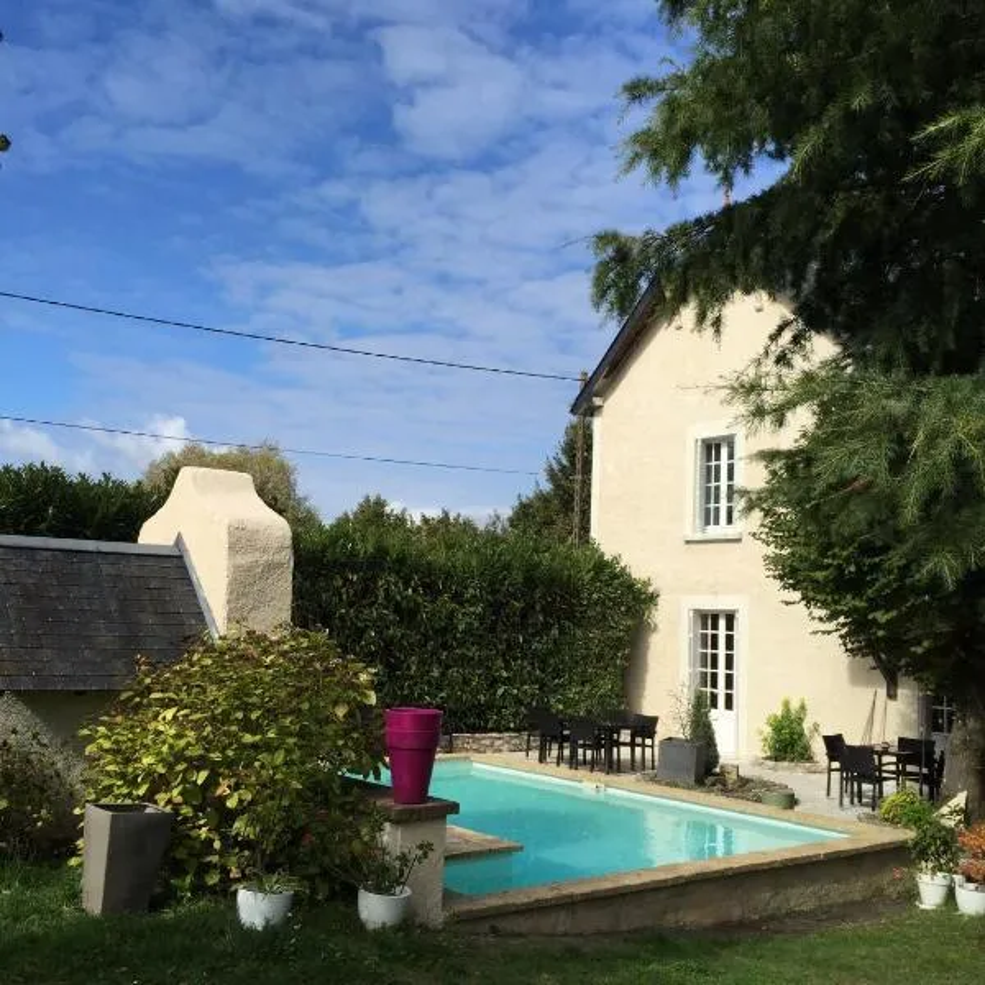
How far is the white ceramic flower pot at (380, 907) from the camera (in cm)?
639.5
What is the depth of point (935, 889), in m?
9.17
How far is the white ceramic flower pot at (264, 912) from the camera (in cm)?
603.5
